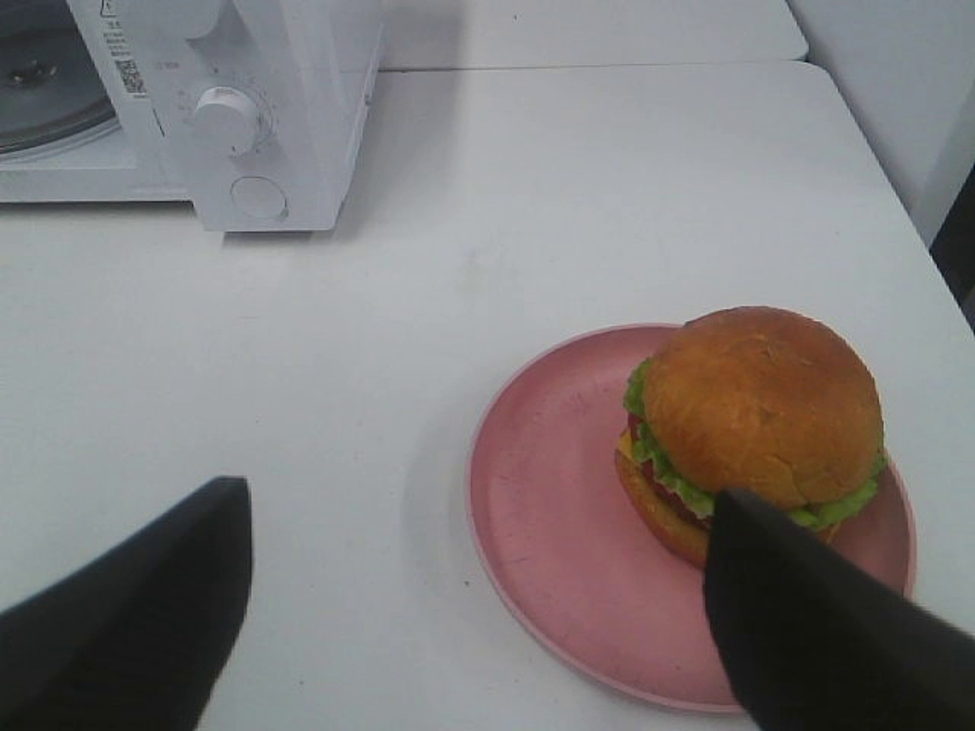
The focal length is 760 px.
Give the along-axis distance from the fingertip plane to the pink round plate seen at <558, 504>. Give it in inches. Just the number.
9.0
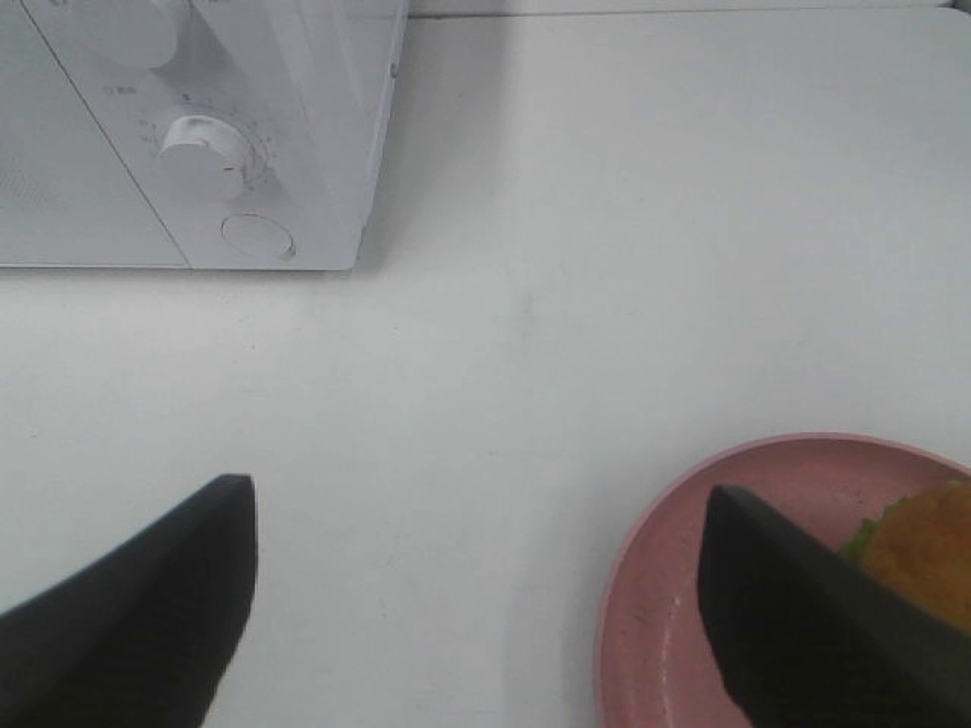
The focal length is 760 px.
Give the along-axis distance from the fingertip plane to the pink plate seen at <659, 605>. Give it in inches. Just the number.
6.2
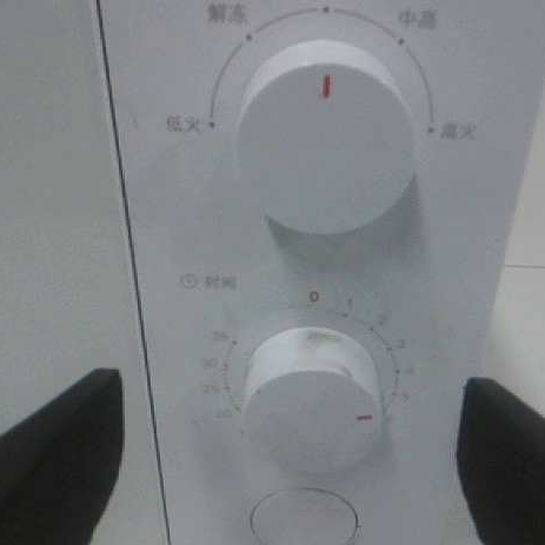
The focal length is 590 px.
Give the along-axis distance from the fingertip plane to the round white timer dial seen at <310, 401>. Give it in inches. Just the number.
1.0
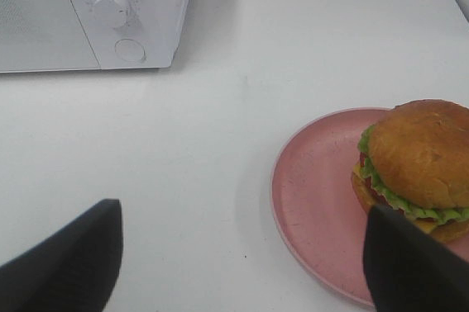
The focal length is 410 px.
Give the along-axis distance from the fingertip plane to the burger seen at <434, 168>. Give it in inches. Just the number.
6.6
